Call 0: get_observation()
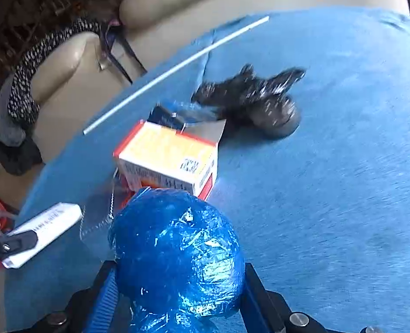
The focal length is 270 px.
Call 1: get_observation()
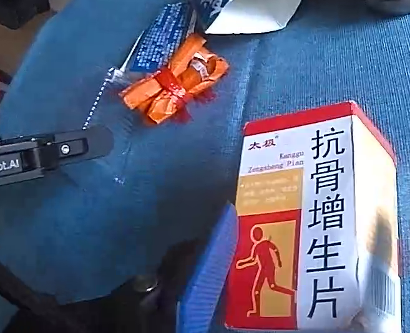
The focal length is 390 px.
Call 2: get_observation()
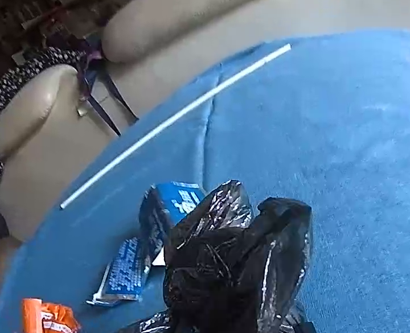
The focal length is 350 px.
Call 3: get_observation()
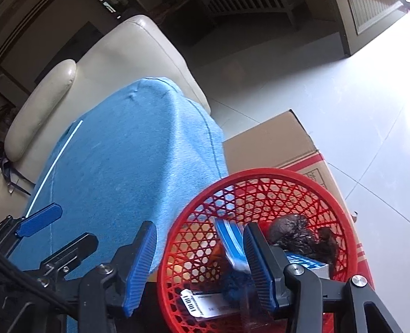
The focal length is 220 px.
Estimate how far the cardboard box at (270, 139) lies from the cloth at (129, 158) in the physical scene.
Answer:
About 28.7 centimetres apart.
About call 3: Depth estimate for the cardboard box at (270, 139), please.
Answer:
Somewhere near 45.6 centimetres.
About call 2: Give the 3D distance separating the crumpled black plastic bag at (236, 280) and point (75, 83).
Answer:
approx 95.7 centimetres
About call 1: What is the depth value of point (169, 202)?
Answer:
Somewhere near 22.6 centimetres.
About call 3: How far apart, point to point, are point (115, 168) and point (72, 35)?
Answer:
475.2 centimetres
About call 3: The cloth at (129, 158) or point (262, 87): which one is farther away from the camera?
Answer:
Point (262, 87) is further.
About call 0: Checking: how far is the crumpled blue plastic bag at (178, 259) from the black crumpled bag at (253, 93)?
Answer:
18.9 centimetres or so.
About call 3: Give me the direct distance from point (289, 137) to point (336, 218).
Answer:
I get 26.5 centimetres.
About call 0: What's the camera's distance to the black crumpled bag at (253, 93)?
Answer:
About 24.6 centimetres from the camera.
